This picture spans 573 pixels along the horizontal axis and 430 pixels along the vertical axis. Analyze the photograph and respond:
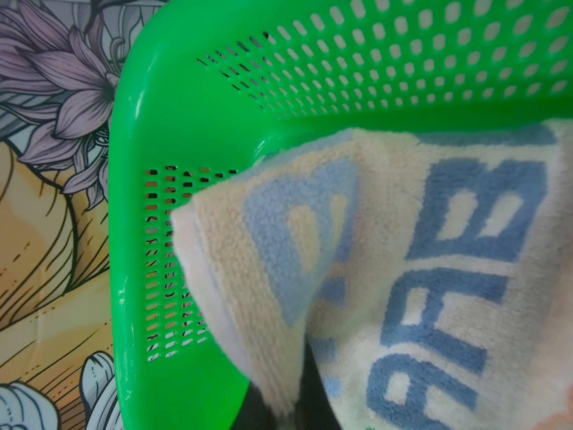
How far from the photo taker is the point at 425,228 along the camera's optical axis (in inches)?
3.23

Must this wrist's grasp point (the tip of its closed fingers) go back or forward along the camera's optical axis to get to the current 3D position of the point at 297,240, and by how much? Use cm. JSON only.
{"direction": "back", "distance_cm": 3.3}

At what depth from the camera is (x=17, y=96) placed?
0.418 ft

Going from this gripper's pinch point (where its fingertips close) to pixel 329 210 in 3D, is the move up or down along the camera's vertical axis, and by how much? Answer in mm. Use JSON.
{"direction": "up", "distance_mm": 49}

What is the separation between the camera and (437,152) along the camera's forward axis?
0.07m

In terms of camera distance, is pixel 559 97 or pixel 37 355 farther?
pixel 37 355

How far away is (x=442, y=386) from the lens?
0.10m

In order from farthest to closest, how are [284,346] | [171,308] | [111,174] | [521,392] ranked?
[171,308] > [111,174] > [521,392] > [284,346]

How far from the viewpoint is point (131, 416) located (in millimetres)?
166

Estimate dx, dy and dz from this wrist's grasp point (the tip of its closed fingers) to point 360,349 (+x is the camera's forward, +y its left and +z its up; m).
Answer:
(0.013, -0.033, -0.007)

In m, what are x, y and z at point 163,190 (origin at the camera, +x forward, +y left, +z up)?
(0.163, 0.083, 0.015)

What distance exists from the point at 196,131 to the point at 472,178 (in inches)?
5.92

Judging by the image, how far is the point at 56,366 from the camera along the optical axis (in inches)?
6.43

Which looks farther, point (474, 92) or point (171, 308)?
point (171, 308)

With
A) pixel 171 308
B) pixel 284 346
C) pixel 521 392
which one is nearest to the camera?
pixel 284 346

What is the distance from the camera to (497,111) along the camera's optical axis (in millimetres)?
108

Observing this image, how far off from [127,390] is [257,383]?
0.16m

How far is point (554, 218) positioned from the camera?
72 mm

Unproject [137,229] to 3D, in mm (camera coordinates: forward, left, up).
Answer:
(155, 96, -9)

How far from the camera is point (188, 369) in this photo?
0.19 meters

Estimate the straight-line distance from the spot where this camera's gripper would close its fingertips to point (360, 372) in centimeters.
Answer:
4.2

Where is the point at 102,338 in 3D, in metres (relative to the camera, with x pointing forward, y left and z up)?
(0.184, 0.138, -0.086)

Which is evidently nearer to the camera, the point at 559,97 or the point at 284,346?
the point at 284,346

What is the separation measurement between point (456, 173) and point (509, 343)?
0.06 metres

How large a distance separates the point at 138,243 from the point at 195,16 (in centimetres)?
12.6

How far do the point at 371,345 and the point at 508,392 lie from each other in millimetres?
45

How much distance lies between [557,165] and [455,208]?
29 mm
